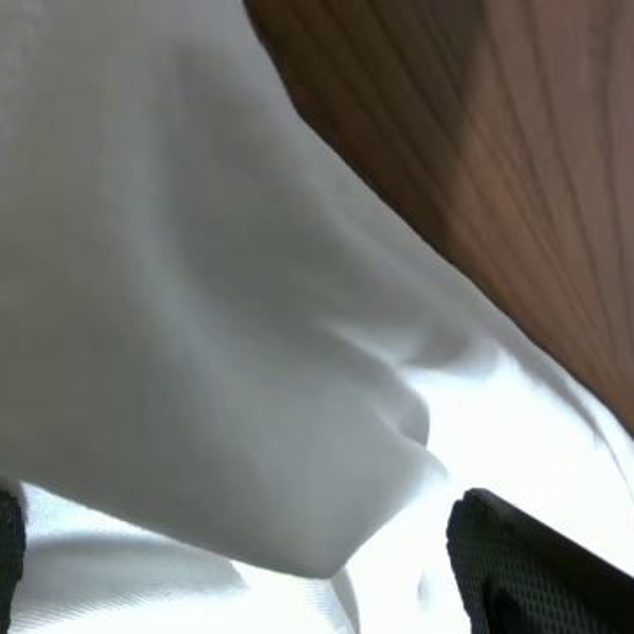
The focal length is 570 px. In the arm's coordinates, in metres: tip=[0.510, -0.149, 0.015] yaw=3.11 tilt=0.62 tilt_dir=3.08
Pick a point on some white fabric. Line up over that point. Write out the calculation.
White fabric: pixel (62, 272)
Where the gripper would land: (185, 470)
Offset right in the image ≈ -0.016 m
Offset up in the image ≈ 0.043 m
Image right, in the arm's axes = (cos(yaw), sin(yaw)) = (cos(3.11), sin(3.11)) = (-1.000, 0.032)
Image up, in the arm's axes = (-sin(yaw), cos(yaw)) = (-0.032, -1.000)
Move = offset right · image right + offset up · image up = -0.016 · (-1.000, 0.032) + 0.043 · (-0.032, -1.000) = (0.015, -0.044) m
New position = tip + move = (0.510, -0.149) + (0.015, -0.044) = (0.525, -0.193) m
Distance to move = √(0.015² + (-0.044)²) = 0.046 m
Lined up already (within 0.02 m)? 0.046 ≥ 0.02, so no
